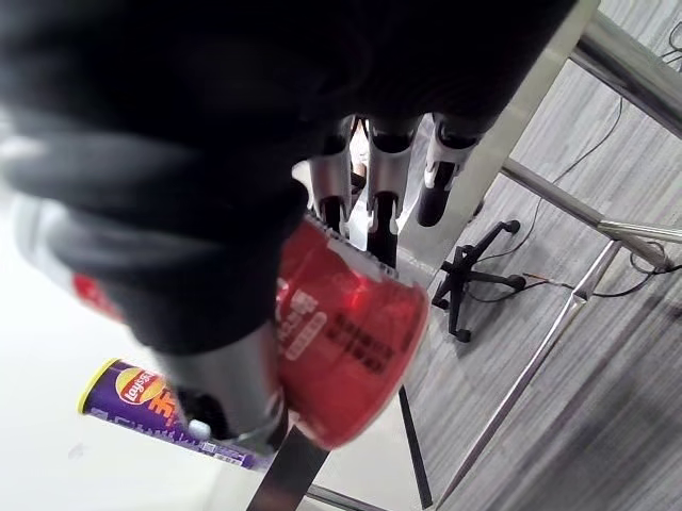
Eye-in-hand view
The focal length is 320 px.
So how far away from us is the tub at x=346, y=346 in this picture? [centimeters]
~9.2 centimetres

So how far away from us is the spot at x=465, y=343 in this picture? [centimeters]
~138.0 centimetres

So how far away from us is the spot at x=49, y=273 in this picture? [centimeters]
~6.1 centimetres

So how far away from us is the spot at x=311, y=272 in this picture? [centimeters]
~9.8 centimetres

